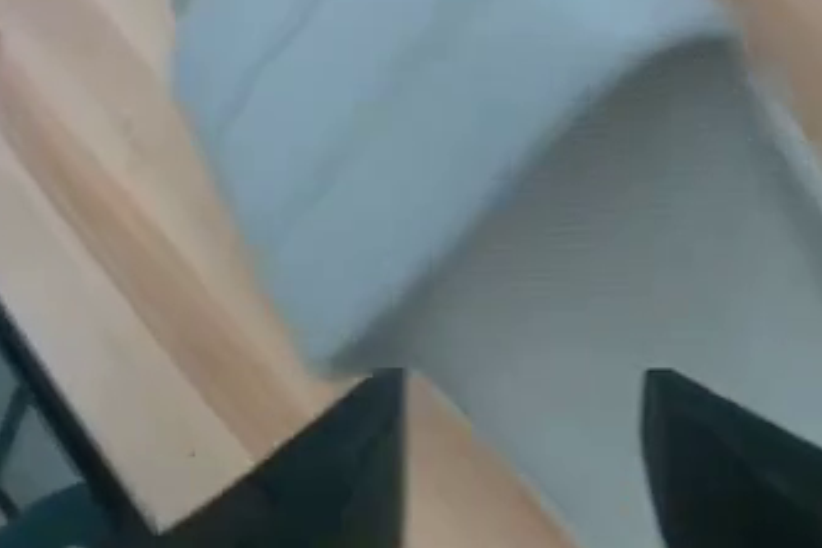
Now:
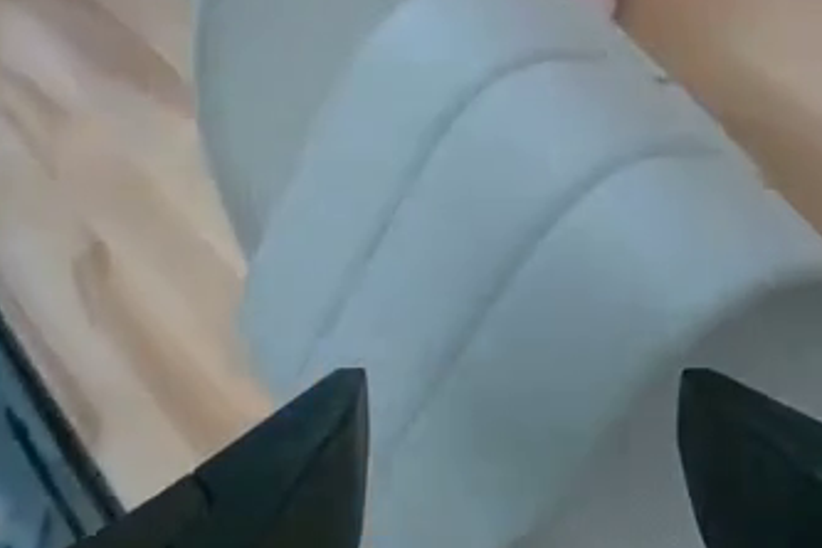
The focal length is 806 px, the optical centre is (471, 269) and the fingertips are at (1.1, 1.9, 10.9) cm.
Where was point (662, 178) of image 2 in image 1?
out of view
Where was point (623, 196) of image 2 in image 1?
out of view
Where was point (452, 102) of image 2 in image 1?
out of view
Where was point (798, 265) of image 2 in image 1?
[699, 21]
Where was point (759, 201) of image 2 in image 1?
out of view
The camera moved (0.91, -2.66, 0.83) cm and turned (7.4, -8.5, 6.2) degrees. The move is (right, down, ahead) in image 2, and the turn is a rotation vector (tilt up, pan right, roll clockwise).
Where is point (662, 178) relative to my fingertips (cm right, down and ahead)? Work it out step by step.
In image 1: out of view, so can't triangulate
Estimated depth ~ 11.4 cm
Right of the camera = (x - centre x) * depth / focal length = (662 - 471) * 11.4 / 806 = 2.7 cm
Down from the camera = (y - centre y) * depth / focal length = (178 - 269) * 11.4 / 806 = -1.3 cm
From the fingertips = (right, down, depth) - fingertips = (2.7, -1.3, 11.4) - (1.1, 1.9, 10.9) = (1.6, -3.2, 0.5) cm
Between the fingers? no
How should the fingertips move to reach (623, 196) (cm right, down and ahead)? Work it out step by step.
In image 1: out of view, so can't triangulate
Estimated depth ~ 11.3 cm
Right of the camera = (x - centre x) * depth / focal length = (623 - 471) * 11.3 / 806 = 2.1 cm
Down from the camera = (y - centre y) * depth / focal length = (196 - 269) * 11.3 / 806 = -1.0 cm
From the fingertips = (right, down, depth) - fingertips = (2.1, -1.0, 11.3) - (1.1, 1.9, 10.9) = (1.0, -2.9, 0.4) cm
Between the fingers? no
